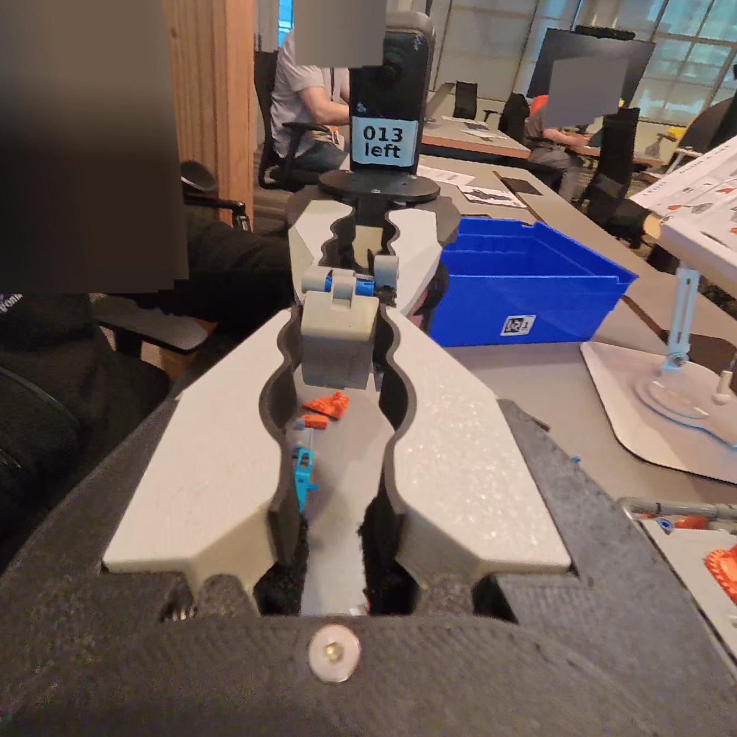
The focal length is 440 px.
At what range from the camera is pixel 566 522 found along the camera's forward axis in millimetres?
72

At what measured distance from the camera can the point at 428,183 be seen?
0.870 ft

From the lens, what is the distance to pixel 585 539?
0.228 ft

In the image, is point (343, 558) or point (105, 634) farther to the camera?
point (343, 558)

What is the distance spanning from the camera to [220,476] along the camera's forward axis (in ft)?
0.24

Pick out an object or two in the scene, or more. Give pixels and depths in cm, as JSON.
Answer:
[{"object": "booklet stand", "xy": [696, 419], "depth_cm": 49.3}]

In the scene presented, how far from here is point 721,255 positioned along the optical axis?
40.9 centimetres

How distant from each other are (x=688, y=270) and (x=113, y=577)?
600 millimetres

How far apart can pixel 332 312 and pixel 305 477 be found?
22.8 centimetres

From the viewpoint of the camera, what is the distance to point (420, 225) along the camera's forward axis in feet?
0.72

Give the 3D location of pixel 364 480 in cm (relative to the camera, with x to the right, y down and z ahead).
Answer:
(-0.5, 9.1, 36.2)

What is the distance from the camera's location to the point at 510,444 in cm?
8.5

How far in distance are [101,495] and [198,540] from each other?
2.0 centimetres

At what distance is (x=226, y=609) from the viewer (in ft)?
0.18

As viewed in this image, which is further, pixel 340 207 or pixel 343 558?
pixel 343 558

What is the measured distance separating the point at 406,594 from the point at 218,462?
0.817 feet

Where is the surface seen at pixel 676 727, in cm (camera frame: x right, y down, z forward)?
(3.3, 3.9, 5.1)
